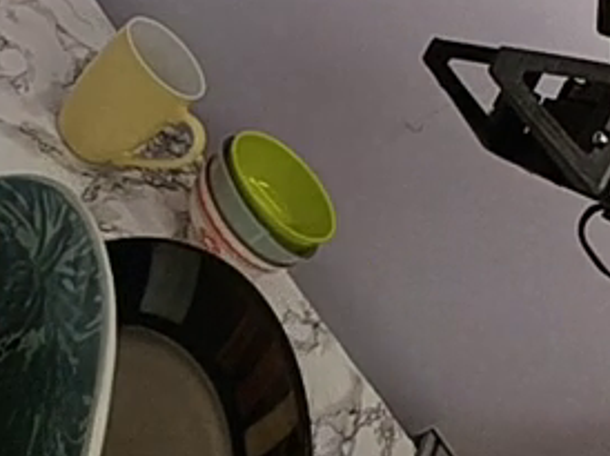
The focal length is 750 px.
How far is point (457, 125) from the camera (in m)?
0.700
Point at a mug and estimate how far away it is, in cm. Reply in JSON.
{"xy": [141, 83], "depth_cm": 51.6}
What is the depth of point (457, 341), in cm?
75.8
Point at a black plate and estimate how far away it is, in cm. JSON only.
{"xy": [176, 290], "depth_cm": 26.0}
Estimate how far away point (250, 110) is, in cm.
75.4
